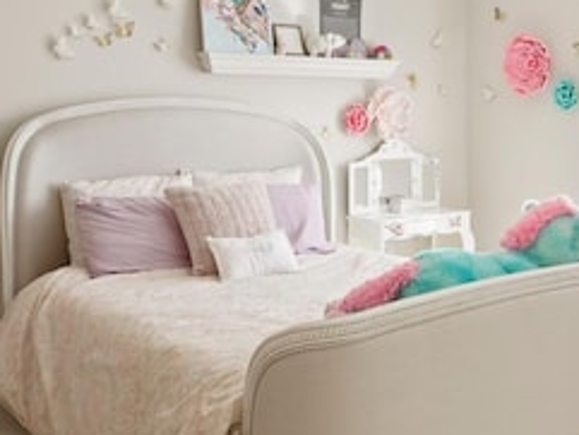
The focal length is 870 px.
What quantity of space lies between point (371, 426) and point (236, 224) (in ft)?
5.47

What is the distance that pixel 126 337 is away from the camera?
9.10ft

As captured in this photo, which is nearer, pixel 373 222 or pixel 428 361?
pixel 428 361

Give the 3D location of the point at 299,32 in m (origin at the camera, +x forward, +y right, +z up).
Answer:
(4.61, 0.05, 1.00)

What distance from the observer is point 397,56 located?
5.05 metres

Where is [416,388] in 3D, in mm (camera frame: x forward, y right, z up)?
(2177, 316, -413)

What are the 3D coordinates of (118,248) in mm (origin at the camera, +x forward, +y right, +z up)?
(3588, -680, -116)

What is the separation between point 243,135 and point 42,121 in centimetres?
101

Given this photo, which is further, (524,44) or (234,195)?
(524,44)

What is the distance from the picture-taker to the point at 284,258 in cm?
361

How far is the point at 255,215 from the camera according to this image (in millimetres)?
3715

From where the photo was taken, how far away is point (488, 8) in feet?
17.0

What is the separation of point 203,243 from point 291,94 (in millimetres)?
1364

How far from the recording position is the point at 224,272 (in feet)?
11.4

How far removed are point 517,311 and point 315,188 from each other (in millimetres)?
2244

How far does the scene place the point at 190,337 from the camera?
2.63m

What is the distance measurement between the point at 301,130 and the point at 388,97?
67 cm

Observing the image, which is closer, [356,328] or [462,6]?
[356,328]

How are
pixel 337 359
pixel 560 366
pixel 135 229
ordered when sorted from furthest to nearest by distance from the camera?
pixel 135 229 → pixel 560 366 → pixel 337 359

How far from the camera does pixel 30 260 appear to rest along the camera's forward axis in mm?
3807

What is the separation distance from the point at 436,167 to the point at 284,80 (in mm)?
1166

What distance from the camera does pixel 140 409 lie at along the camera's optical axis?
256 centimetres

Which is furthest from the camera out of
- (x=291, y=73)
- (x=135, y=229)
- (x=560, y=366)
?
(x=291, y=73)
